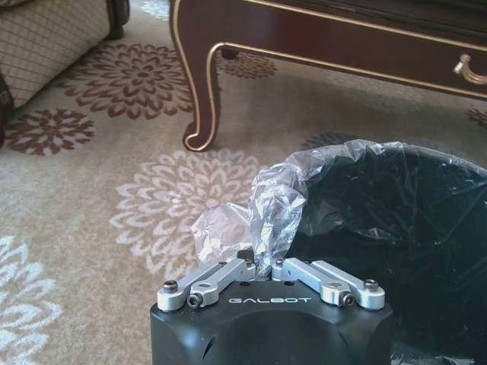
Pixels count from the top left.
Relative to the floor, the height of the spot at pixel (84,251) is 0.0 centimeters.
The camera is 55.7 centimeters above the floor.
